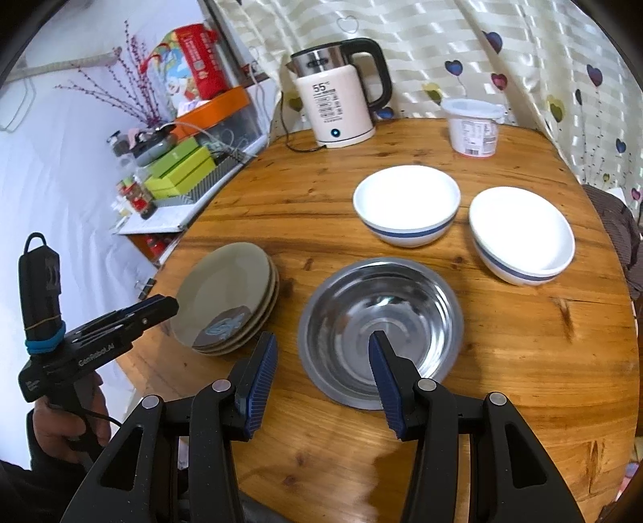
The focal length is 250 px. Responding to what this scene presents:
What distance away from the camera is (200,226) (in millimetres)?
469

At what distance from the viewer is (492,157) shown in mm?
326

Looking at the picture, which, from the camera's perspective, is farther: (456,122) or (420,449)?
(456,122)

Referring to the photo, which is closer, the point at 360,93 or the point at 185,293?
the point at 185,293

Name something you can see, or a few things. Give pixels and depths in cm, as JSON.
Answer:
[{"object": "tabletop", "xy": [523, 342], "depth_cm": 15.8}, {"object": "stacked plates", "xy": [229, 296], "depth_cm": 27.7}, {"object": "steel bowl", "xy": [380, 322], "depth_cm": 21.9}]

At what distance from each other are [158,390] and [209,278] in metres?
0.17

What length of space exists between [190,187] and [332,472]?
69.7 cm

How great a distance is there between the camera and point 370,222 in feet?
0.73

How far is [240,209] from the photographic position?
1.466 feet

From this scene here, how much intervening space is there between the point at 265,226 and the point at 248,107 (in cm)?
61.0

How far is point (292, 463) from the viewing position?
6.37 inches

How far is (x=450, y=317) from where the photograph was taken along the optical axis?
0.17 meters

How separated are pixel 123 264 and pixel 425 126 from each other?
1336 millimetres

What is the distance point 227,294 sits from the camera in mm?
280

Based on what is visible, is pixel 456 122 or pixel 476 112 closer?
pixel 476 112

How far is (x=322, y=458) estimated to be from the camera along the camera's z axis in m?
0.16

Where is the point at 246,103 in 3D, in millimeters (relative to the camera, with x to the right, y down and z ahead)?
(-251, -574, 666)

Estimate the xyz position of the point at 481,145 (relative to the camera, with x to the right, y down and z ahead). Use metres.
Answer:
(0.270, -0.215, 0.310)
